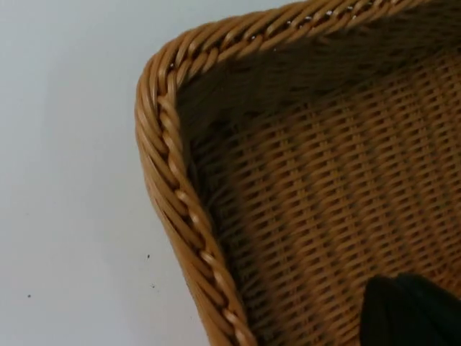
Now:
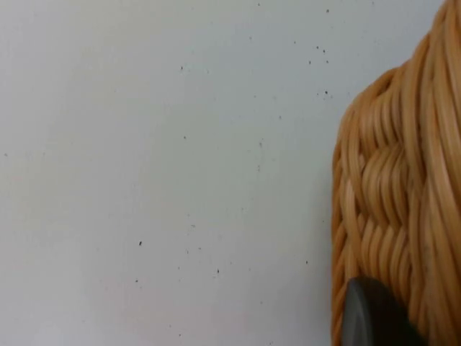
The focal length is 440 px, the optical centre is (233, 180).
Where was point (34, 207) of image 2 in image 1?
[67, 245]
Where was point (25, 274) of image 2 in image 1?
[72, 298]
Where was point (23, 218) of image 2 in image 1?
[60, 255]
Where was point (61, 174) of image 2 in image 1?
[80, 215]
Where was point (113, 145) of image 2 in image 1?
[115, 183]
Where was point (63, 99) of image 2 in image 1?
[68, 158]
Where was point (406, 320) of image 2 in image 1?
on the gripper
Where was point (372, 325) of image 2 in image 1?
on the gripper
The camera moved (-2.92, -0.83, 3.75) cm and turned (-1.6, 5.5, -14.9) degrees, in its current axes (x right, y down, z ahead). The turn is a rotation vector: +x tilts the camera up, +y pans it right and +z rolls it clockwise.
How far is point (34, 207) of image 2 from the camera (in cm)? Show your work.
Same point in image 1: (67, 245)
Lens distortion: small
With the camera's turn undone = (67, 245) rotated by (1.6, -5.5, 14.9) degrees = (7, 183)
Parallax in x = 7 − 34 = -27 px
Pixels from centre = 7 − 233 = -226 px
Depth = (focal length × move right − pixels from centre × move ahead) / parallax = (440 × (-2.92) − (-226) × 3.75) / (-27) = (-1284.8 − (-847.5)) / (-27) = -437.3 / (-27) = 16.2 cm
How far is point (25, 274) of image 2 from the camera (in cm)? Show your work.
Same point in image 1: (72, 298)
Lens distortion: small
With the camera's turn undone = (72, 298) rotated by (1.6, -5.5, 14.9) degrees = (-1, 237)
Parallax in y = 237 − 274 = -37 px
Pixels from centre = 237 − 180 = 57 px
Depth = (focal length × move down − pixels from centre × move ahead) / parallax = (440 × (-0.83) − 57 × 3.75) / (-37) = (-365.2 − 213.75) / (-37) = -578.95 / (-37) = 15.6 cm
